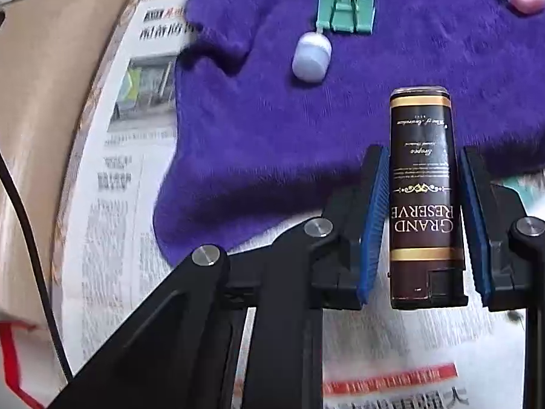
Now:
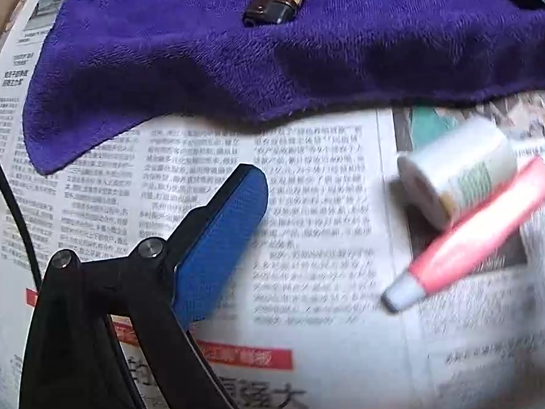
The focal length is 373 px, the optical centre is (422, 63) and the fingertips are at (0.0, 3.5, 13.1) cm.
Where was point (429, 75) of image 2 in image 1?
[515, 160]
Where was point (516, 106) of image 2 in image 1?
out of view
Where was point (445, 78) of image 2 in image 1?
[525, 160]
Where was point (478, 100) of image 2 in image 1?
[543, 167]
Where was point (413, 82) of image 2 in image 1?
[504, 166]
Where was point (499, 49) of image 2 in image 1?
out of view
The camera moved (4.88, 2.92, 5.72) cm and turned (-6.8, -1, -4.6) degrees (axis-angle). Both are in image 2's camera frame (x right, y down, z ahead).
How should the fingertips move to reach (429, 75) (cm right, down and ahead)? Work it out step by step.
Match in image 1: (515, 160)
Lens distortion: too large to triangulate
Depth by eye ≈ 14.0 cm
Right of the camera = (x − centre x) × depth ÷ focal length = (429 − 422) × 14.0 ÷ 373 = 0.3 cm
Down from the camera = (y − centre y) × depth ÷ focal length = (75 − 63) × 14.0 ÷ 373 = 0.5 cm
Offset = (right, down, depth) − fingertips = (0.3, 0.5, 14.0) − (0.0, 3.5, 13.1) = (0.3, -3.0, 0.9) cm
Between the fingers? no
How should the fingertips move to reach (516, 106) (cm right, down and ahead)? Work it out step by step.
Match in image 1: out of view, so can't triangulate
Depth by eye ≈ 15.8 cm
Right of the camera = (x − centre x) × depth ÷ focal length = (516 − 422) × 15.8 ÷ 373 = 4.0 cm
Down from the camera = (y − centre y) × depth ÷ focal length = (106 − 63) × 15.8 ÷ 373 = 1.8 cm
Offset = (right, down, depth) − fingertips = (4.0, 1.8, 15.8) − (0.0, 3.5, 13.1) = (4.0, -1.7, 2.7) cm
Between the fingers? no
